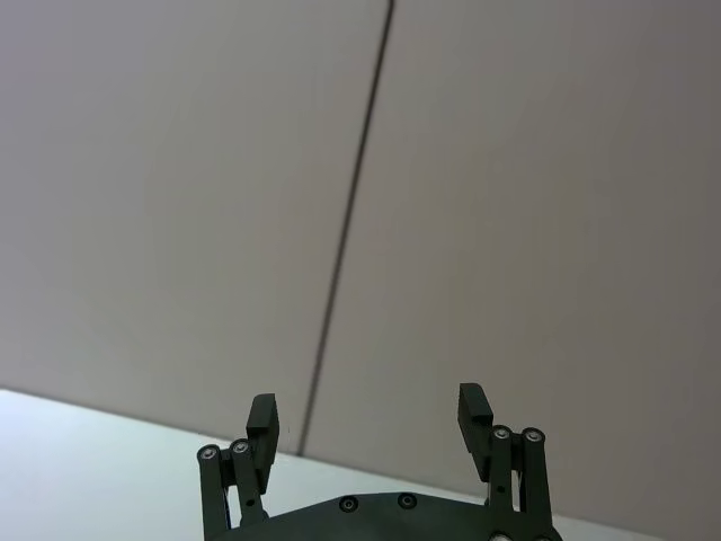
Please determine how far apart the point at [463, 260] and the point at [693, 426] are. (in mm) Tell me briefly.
Looks like 231 millimeters.
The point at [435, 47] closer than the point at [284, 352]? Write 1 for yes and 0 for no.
1
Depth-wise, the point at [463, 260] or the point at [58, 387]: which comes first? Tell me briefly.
Looks like the point at [463, 260].
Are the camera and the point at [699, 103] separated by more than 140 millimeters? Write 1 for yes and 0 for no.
1
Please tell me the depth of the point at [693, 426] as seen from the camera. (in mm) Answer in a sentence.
I'd say 350 millimeters.
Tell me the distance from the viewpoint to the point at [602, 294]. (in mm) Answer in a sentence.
I'd estimate 326 millimeters.
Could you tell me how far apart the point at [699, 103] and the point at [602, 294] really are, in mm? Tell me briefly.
roughly 138 millimeters
